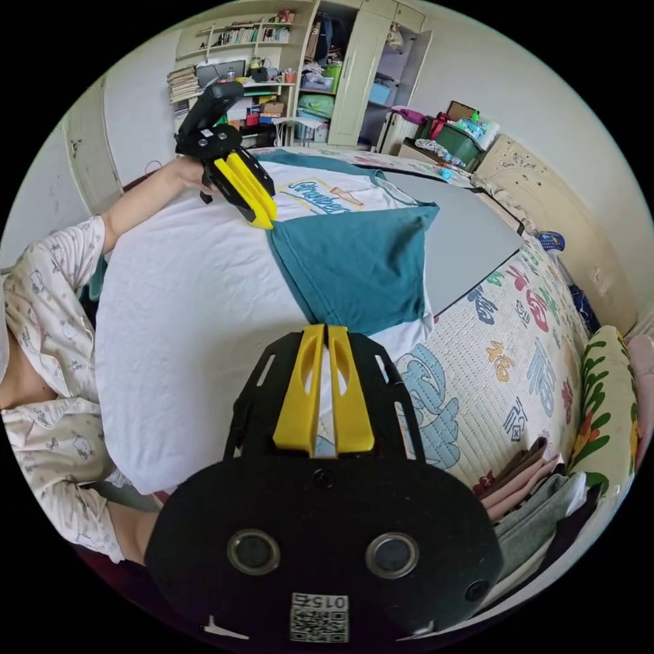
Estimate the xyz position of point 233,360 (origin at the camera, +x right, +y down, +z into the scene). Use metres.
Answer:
(-0.103, 0.031, 0.201)

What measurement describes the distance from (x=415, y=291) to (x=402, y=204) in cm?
31.1

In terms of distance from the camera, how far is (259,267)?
10.12 inches

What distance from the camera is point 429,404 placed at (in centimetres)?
22.1

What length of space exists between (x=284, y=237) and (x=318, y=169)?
0.374 meters

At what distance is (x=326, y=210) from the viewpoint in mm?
341

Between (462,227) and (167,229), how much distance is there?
0.761m

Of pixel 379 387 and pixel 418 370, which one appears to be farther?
pixel 418 370

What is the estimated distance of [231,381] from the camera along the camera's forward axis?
19.1 centimetres

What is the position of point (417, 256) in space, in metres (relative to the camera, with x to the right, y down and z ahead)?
(0.161, -0.133, 0.301)

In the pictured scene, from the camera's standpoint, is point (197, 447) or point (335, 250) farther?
point (335, 250)

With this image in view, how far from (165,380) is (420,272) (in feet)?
1.302

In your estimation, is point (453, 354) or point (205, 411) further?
point (453, 354)

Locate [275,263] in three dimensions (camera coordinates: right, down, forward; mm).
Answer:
(-71, -99, 263)

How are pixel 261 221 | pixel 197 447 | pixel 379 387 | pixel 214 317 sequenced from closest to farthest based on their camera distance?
pixel 379 387
pixel 197 447
pixel 214 317
pixel 261 221

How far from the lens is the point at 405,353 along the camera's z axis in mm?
232

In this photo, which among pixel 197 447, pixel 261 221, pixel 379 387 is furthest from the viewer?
pixel 261 221

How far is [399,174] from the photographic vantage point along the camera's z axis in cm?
59.1

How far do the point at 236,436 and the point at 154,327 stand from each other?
0.793 ft

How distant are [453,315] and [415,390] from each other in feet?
0.529

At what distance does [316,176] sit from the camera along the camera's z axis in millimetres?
425

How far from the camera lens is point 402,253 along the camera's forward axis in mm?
289

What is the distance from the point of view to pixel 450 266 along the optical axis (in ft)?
1.087
